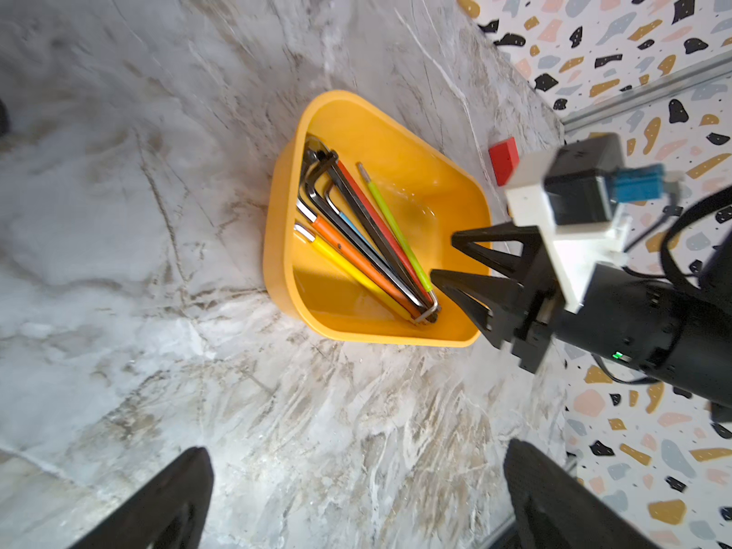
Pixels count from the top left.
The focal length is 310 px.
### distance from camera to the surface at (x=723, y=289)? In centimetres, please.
15.6 centimetres

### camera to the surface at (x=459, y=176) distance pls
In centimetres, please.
31.2 centimetres

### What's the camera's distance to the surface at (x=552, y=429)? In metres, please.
0.605 metres

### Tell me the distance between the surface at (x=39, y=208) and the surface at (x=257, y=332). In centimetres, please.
13.7 centimetres

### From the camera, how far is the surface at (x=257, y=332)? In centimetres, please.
23.2 centimetres

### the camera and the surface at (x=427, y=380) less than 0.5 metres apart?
Yes

